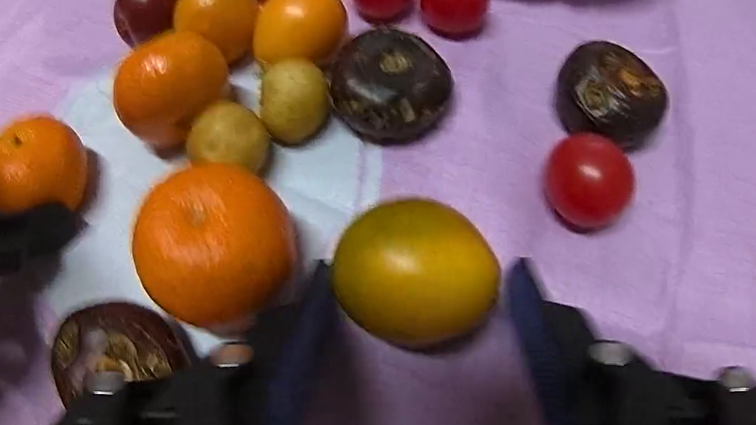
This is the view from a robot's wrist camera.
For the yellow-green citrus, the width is 4.1 centimetres.
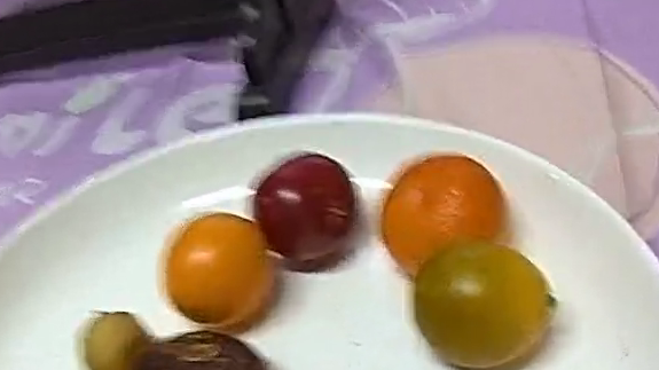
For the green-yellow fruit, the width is 4.3 centimetres.
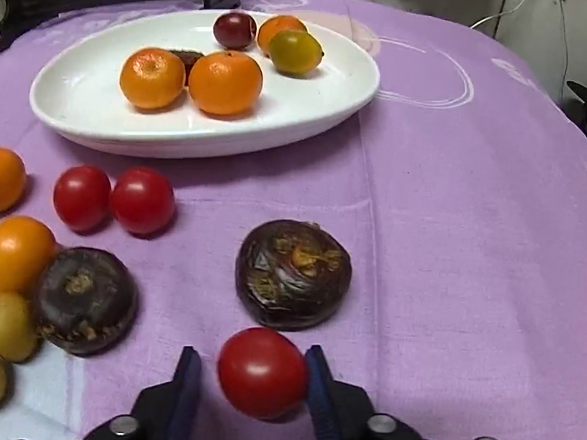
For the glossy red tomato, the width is 2.9 centimetres.
